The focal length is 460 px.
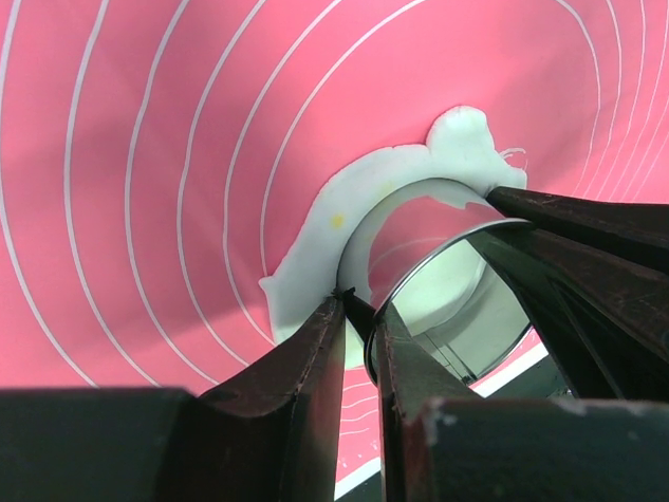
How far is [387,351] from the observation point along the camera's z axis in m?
0.096

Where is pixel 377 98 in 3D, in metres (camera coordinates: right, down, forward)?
(0.012, -0.041, 0.123)

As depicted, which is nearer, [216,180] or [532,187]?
[216,180]

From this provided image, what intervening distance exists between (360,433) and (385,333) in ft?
0.463

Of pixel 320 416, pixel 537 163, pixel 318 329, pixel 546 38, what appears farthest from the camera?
pixel 537 163

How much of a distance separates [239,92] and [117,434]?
8.9 cm

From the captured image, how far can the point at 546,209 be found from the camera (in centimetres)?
13.0

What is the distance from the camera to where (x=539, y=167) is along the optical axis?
17.1 cm

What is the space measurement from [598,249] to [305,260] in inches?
3.22

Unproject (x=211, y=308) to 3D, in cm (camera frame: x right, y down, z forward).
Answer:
(-3.6, 1.7, 14.0)

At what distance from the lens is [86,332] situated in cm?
12.6

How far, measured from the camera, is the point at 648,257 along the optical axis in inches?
4.29

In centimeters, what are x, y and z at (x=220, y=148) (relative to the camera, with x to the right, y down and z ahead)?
(-2.7, -2.4, 11.2)

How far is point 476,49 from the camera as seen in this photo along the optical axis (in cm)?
12.7

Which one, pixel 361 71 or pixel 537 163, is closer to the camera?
pixel 361 71

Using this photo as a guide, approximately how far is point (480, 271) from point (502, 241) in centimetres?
3.8

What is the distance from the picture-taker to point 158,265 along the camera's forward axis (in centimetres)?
12.3

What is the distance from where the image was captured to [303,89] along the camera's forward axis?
11.3 cm

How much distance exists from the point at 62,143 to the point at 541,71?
13.5 centimetres

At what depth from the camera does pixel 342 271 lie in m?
0.143

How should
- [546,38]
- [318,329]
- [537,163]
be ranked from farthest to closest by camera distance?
1. [537,163]
2. [546,38]
3. [318,329]

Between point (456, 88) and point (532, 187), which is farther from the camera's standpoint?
point (532, 187)

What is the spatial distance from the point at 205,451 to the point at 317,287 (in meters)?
0.105
